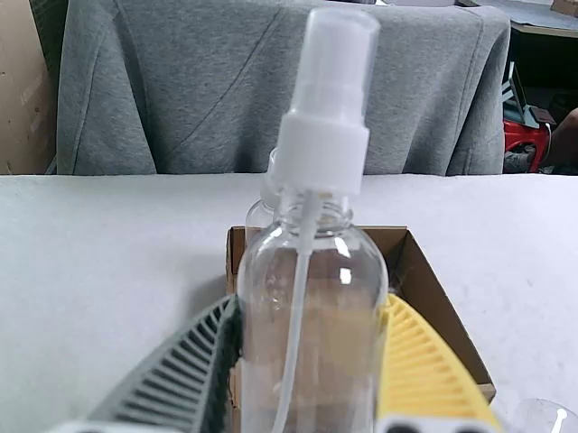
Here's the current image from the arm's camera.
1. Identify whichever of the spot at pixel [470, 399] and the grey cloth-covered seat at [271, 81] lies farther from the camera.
The grey cloth-covered seat at [271, 81].
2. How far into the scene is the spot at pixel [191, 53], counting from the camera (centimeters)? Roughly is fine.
Around 42 centimeters.
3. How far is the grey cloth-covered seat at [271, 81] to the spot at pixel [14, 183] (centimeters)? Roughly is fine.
Around 30 centimeters.
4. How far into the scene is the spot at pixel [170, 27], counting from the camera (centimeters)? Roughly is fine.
Around 40 centimeters.
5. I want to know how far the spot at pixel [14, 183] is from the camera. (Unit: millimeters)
Around 436 millimeters.
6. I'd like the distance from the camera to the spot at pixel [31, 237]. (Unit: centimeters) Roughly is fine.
Around 37 centimeters.
